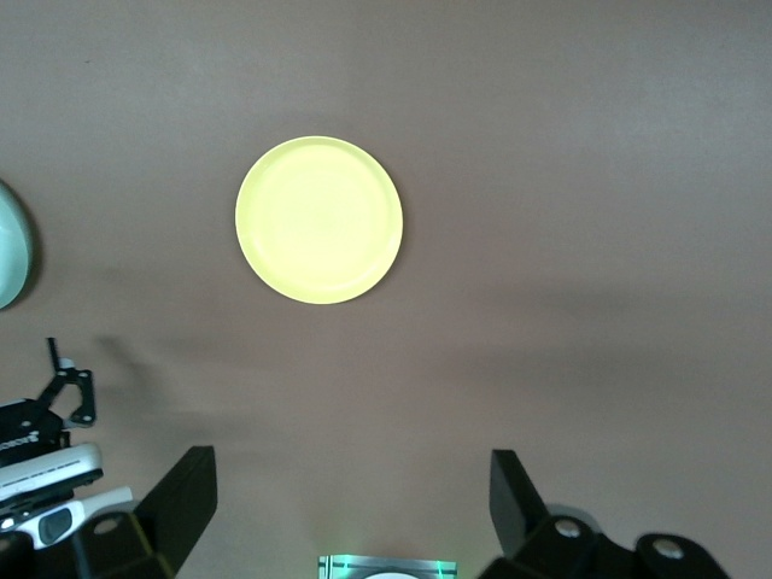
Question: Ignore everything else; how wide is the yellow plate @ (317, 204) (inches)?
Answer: Approx. 7.4 in.

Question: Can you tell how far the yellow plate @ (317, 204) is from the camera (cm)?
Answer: Approx. 52.6 cm.

